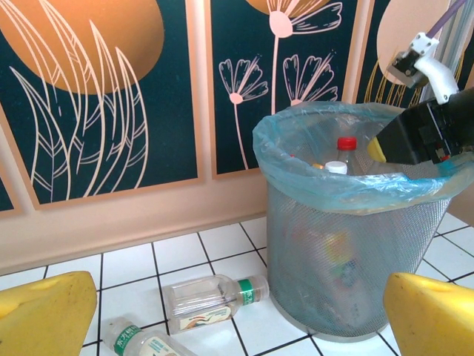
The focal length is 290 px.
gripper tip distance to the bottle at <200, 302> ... 38.7 cm
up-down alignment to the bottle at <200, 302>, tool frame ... 29.2 cm down
